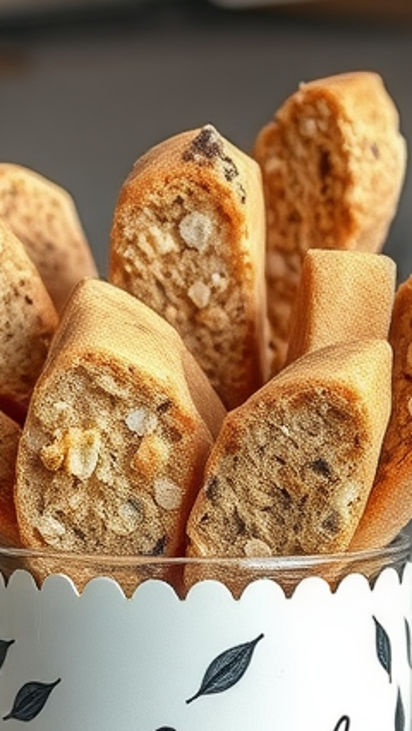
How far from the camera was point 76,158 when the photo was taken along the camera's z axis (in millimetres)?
2875

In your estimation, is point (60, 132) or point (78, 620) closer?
point (78, 620)

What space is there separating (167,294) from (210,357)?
0.03 meters

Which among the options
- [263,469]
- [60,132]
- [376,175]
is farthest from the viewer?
[60,132]

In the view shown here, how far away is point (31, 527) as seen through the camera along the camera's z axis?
0.56 m

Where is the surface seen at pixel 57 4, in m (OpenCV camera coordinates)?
(-0.18, -0.43, 2.34)

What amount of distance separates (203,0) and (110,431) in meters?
1.84

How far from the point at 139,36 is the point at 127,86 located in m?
0.08

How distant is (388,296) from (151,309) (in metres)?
0.07

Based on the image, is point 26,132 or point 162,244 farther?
point 26,132

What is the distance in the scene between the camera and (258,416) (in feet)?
1.70

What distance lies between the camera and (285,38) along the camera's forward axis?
8.52ft

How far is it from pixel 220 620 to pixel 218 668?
0.01 m

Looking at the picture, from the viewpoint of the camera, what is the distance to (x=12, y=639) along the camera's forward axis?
57 centimetres

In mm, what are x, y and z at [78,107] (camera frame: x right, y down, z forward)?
(-186, -375, 2868)

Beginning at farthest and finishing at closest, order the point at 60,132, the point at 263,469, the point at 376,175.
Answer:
the point at 60,132 → the point at 376,175 → the point at 263,469

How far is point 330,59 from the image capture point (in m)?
2.55

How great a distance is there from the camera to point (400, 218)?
8.13ft

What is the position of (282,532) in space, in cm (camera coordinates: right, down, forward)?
(2, 5, 54)

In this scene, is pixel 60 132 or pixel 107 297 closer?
pixel 107 297

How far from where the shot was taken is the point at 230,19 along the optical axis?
249cm

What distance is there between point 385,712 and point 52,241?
0.62ft

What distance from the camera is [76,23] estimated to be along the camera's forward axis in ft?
8.65
